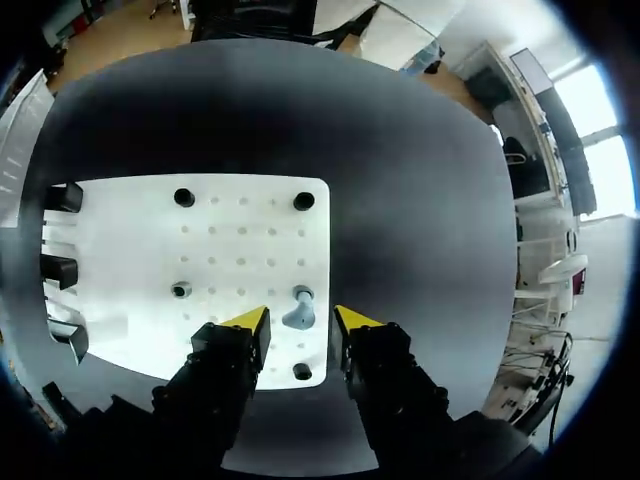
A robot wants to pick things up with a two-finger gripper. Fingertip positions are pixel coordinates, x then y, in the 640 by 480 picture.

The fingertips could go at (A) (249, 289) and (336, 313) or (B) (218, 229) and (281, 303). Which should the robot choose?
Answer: A

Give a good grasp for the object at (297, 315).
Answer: [[271, 323], [321, 293]]

